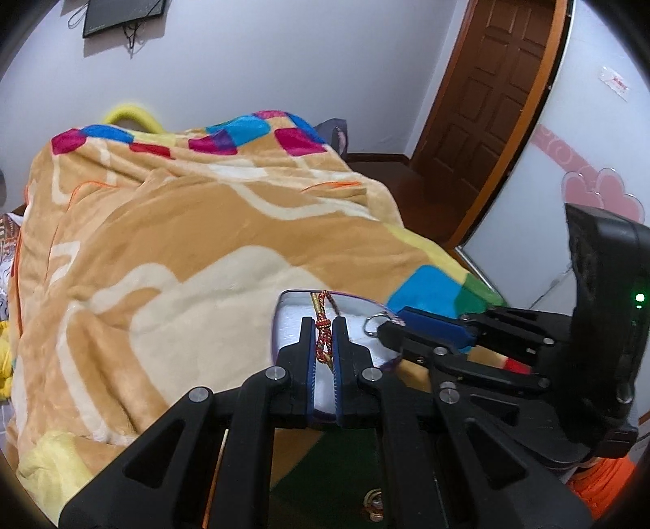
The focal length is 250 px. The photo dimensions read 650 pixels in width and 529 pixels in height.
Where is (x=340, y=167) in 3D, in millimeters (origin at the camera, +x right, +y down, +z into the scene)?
(36, -225, 564)

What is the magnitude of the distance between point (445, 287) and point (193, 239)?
266 mm

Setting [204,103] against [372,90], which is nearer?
[204,103]

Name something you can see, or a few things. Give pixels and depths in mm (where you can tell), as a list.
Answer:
- red-and-gold woven cord bracelet [324, 330]
- wooden door [488, 94]: 1145 mm
- ring [372, 324]

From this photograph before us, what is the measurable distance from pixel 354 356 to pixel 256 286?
0.14 meters

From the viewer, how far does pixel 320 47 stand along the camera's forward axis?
0.99 meters

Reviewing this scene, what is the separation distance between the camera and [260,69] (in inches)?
37.58

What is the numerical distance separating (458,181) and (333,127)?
1.05 metres

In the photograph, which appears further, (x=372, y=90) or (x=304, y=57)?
(x=372, y=90)

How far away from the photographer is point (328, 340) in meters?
0.13

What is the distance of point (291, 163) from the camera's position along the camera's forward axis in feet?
1.75

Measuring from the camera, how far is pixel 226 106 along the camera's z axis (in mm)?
1022

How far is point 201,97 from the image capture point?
3.004ft

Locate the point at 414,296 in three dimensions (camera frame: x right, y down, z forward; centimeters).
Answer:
(8.9, 3.4, 23.8)

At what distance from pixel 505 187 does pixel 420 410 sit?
3.841ft

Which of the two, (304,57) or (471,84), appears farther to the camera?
(471,84)

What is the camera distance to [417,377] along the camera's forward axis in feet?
0.57

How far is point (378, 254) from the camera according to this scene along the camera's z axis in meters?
0.27
